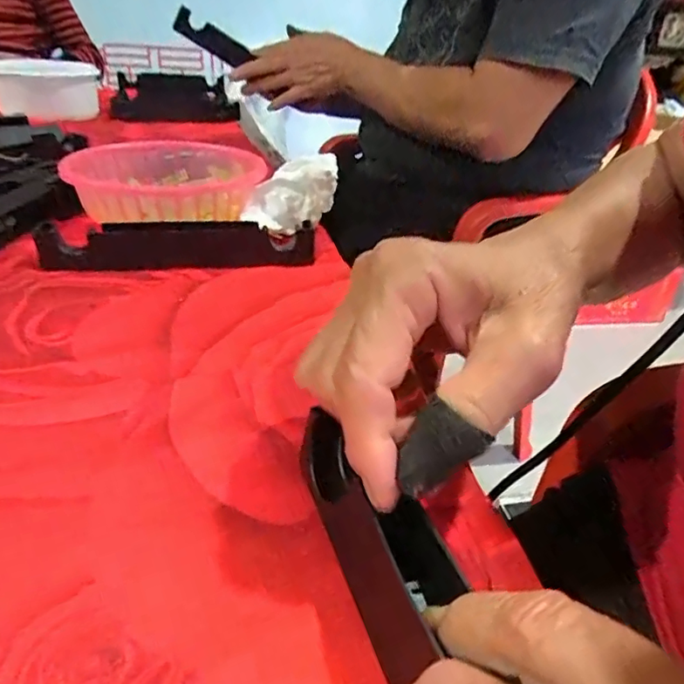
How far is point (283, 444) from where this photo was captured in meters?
0.246

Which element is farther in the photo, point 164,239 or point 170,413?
point 164,239

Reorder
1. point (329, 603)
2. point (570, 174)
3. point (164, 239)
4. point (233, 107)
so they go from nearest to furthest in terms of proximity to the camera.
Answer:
point (329, 603)
point (164, 239)
point (570, 174)
point (233, 107)

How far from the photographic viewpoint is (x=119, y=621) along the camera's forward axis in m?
0.174

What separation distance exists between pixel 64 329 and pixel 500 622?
0.287 metres

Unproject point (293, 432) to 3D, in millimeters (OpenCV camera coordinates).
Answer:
(-22, 41, 253)

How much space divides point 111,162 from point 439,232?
0.357 meters

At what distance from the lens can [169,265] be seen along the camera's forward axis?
15.91 inches

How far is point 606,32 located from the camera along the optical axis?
545 millimetres

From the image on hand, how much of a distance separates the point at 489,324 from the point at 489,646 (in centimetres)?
9.8

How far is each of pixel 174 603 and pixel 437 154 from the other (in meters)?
0.552

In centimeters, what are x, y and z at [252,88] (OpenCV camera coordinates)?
(-11.9, -33.7, 73.6)

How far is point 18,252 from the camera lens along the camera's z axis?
0.401m

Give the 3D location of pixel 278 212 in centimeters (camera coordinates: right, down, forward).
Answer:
(-5.3, -10.9, 46.6)

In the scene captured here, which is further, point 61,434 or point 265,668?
point 61,434

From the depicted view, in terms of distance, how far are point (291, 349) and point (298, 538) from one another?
0.429 ft

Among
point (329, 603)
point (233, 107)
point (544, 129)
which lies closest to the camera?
point (329, 603)

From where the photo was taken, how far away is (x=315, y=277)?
41.0cm

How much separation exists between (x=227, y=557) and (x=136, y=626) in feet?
0.119

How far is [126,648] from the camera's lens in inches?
6.56

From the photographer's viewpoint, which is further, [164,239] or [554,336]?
[164,239]

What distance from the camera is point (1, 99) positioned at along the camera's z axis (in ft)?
2.556

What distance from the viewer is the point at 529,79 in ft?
1.879
